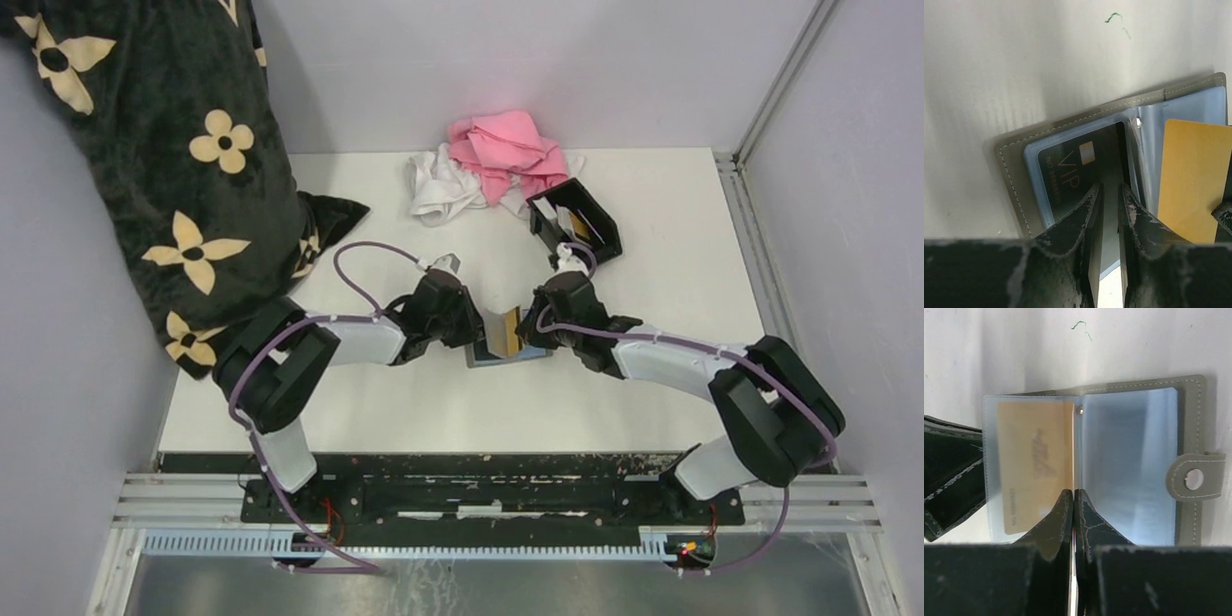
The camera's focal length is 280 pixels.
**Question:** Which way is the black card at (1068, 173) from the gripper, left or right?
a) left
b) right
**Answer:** a

